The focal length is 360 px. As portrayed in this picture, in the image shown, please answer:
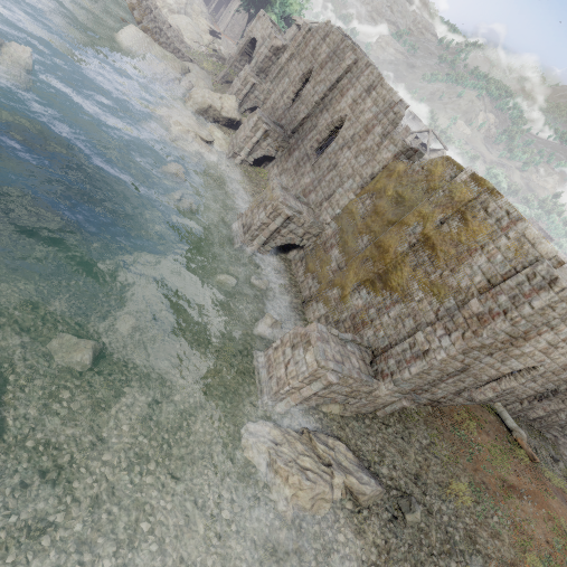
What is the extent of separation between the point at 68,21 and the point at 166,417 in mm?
31062

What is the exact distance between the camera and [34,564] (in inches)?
273

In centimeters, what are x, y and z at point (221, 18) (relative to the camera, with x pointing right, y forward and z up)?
(-1057, 6029, 4496)

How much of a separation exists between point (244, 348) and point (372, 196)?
978cm

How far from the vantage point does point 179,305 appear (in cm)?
1449

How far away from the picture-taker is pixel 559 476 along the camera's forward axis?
58.1 ft

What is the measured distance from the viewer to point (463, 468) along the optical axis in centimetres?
1498

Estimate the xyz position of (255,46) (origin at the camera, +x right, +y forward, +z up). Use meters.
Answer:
(-3.10, 38.39, 25.51)

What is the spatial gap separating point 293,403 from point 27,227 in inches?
457

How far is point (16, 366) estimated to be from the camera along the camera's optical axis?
916cm

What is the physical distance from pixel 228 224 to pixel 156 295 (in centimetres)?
790

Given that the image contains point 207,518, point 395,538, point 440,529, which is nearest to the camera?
point 207,518

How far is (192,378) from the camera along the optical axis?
486 inches

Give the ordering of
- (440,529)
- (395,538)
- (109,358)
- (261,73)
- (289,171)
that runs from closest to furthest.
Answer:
(109,358) → (395,538) → (440,529) → (289,171) → (261,73)

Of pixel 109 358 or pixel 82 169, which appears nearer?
pixel 109 358

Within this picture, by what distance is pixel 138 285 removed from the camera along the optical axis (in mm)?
13958

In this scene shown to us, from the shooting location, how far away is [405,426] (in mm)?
15450

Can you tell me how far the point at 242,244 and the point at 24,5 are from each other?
22.7 metres

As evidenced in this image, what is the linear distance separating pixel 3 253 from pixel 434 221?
15595mm

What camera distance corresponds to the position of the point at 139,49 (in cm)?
3078

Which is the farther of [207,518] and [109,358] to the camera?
[109,358]

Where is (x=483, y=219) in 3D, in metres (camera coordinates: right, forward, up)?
(7.30, 13.46, 2.34)

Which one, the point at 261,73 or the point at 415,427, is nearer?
the point at 415,427
